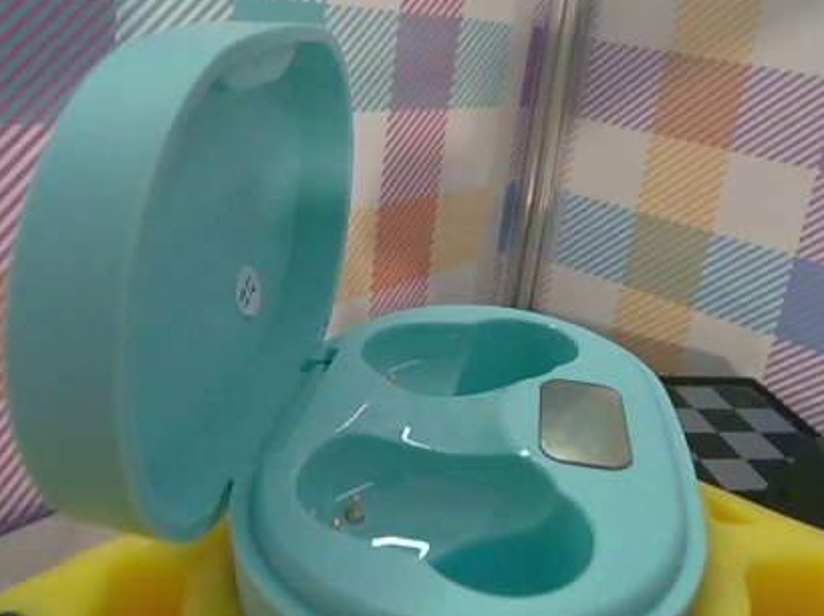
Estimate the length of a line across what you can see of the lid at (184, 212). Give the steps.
Real size ~ 3.9 cm
Endpoints: (132, 530), (216, 24)
Apparent size = sqrt((216 - 132)**2 + (530 - 24)**2) = 513 px
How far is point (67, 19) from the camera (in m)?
0.468
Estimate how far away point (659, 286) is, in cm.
88.0
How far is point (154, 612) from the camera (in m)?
0.070
